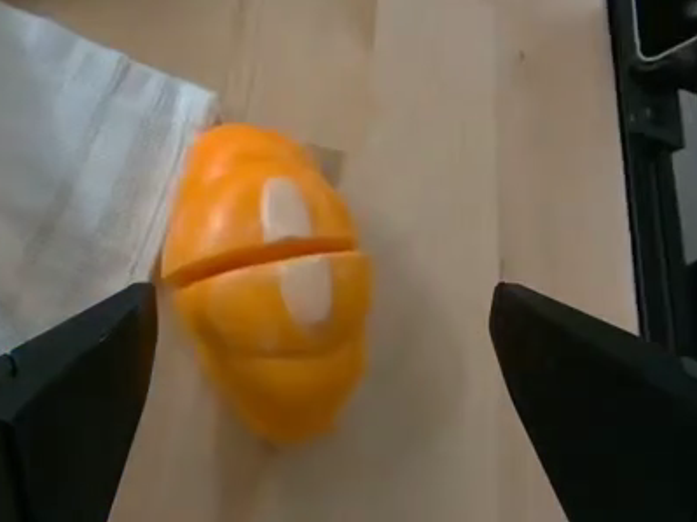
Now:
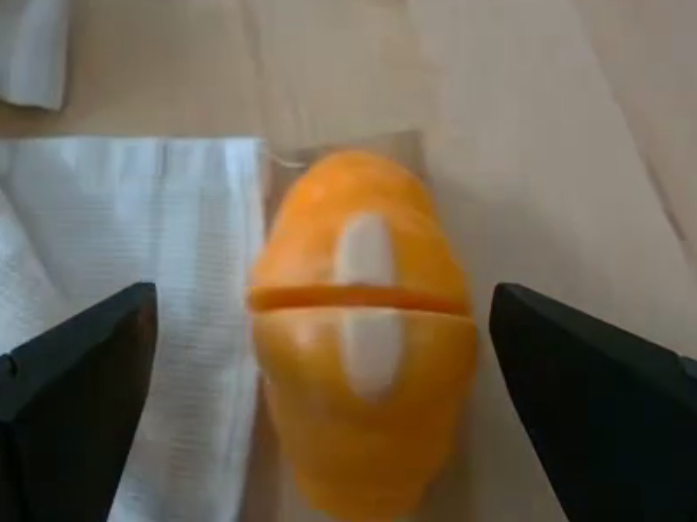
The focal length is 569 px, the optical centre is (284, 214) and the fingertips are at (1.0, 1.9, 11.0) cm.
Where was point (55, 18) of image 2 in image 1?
out of view
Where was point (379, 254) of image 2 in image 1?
[298, 212]
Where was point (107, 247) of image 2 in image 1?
[39, 128]
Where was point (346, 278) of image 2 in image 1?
[273, 236]
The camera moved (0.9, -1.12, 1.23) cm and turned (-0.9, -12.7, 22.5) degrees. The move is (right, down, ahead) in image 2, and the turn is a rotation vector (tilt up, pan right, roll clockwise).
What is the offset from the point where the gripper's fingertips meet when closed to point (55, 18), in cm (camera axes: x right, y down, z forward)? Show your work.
In image 1: out of view, so can't triangulate
Estimated depth ≈ 13.9 cm
Right of the camera ≈ -5.7 cm
Down from the camera ≈ -4.9 cm
From the fingertips = (right, down, depth) - fingertips = (-5.7, -4.9, 13.9) - (1.0, 1.9, 11.0) = (-6.7, -6.8, 2.9) cm
Between the fingers? no
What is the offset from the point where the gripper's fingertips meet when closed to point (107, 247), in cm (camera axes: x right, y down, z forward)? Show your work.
In image 1: (39, 128)
Lens distortion: small
Without the rotation = (39, 128) rotated by (0.9, 12.7, -22.5) degrees = (160, 195)
Disparity in x = 160 - 107 = 53 px
Pixels from centre = 160 - 284 = -124 px
Depth = (focal length × move right - pixels from centre × move ahead) / disparity = (569 × 0.9 - (-124) × 1.23) / 53 = (512.1 - (-152.52)) / 53 = 664.62 / 53 = 12.5 cm
Right of the camera = (x - centre x) × depth / focal length = (107 - 284) × 12.5 / 569 = -3.9 cm
Down from the camera = (y - centre y) × depth / focal length = (247 - 214) × 12.5 / 569 = 0.7 cm
From the fingertips = (right, down, depth) - fingertips = (-3.9, 0.7, 12.5) - (1.0, 1.9, 11.0) = (-4.9, -1.2, 1.5) cm
Between the fingers? no
